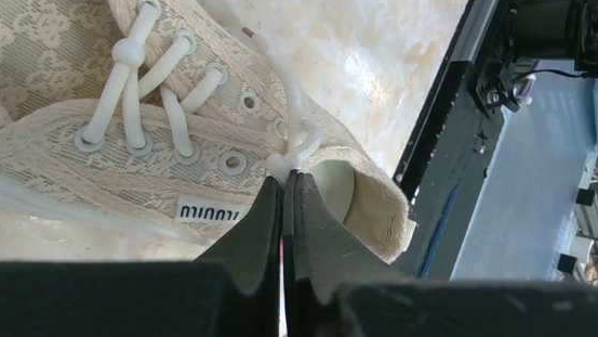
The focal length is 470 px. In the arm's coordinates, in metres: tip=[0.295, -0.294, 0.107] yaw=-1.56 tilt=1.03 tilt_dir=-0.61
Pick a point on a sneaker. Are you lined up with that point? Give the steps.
Sneaker: at (14, 27)
Spot straight below the gripper: (246, 175)
Error right in the image ~ -0.063 m
Error up in the image ~ 0.049 m
Image right, in the arm's axes = (cos(yaw), sin(yaw)) = (cos(-1.56), sin(-1.56)) = (0.011, -1.000)
Image up, in the arm's axes = (-sin(yaw), cos(yaw)) = (1.000, 0.011)
Move = error right * image right + error up * image up = -0.063 * (0.011, -1.000) + 0.049 * (1.000, 0.011) = (0.048, 0.064) m
Target = tip + move = (0.295, -0.294) + (0.048, 0.064) = (0.343, -0.230) m
Distance to move = sqrt(0.048**2 + 0.064**2) = 0.080 m
Lined up (within 0.02 m)? 0.080 >= 0.02, so no
